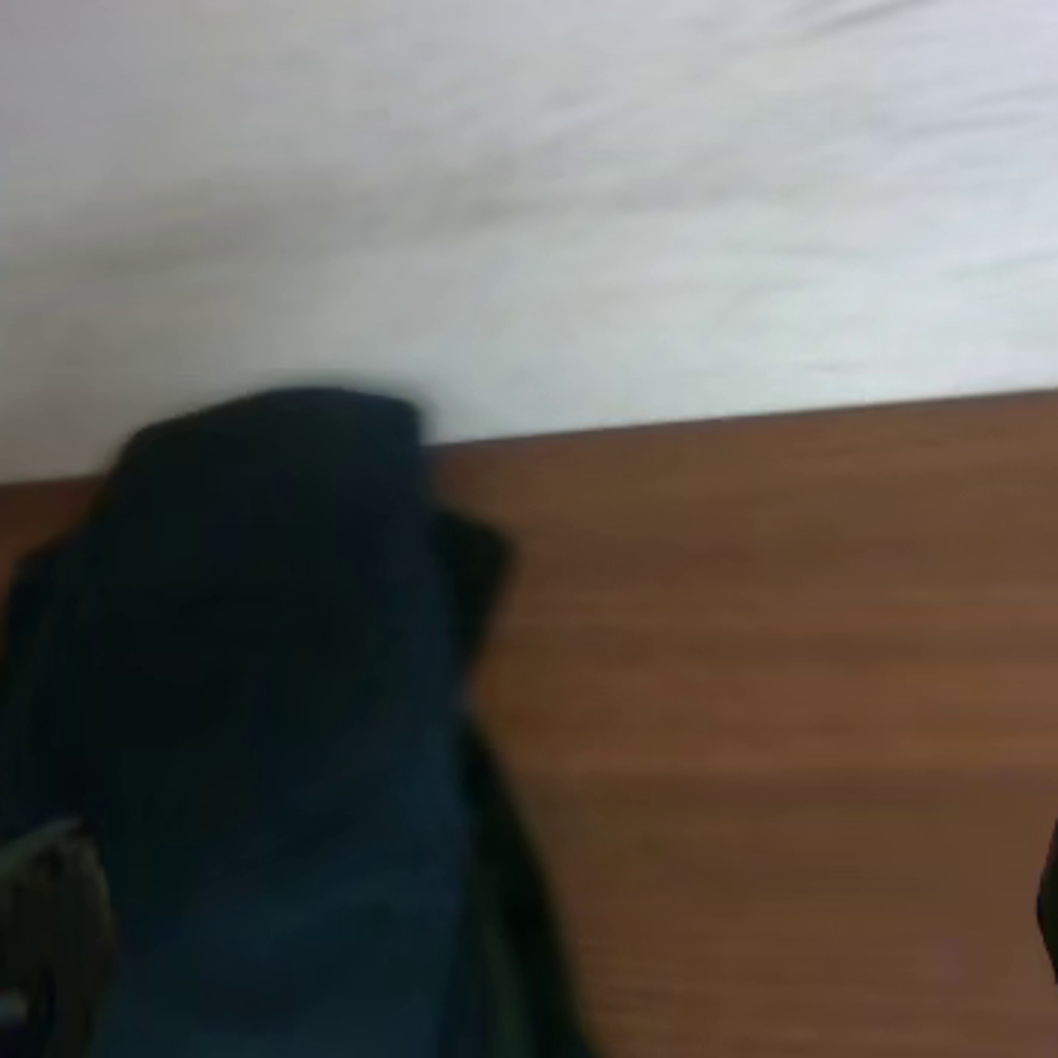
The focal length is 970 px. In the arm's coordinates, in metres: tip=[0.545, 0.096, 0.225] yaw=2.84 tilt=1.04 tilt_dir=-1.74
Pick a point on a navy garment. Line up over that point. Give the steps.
Navy garment: at (218, 711)
Where the gripper would land: (742, 1052)
Offset right in the image ~ -0.164 m
Offset up in the image ~ 0.098 m
Image right, in the arm's axes = (cos(yaw), sin(yaw)) = (cos(2.84), sin(2.84)) = (-0.955, 0.297)
Image up, in the arm's axes = (-sin(yaw), cos(yaw)) = (-0.297, -0.955)
Move = offset right * image right + offset up * image up = -0.164 * (-0.955, 0.297) + 0.098 * (-0.297, -0.955) = (0.128, -0.142) m
Target = tip + move = (0.545, 0.096) + (0.128, -0.142) = (0.673, -0.046) m
Length of the move = sqrt(0.128**2 + (-0.142)**2) = 0.191 m
Already lined up (within 0.02 m)? 0.191 >= 0.02, so no
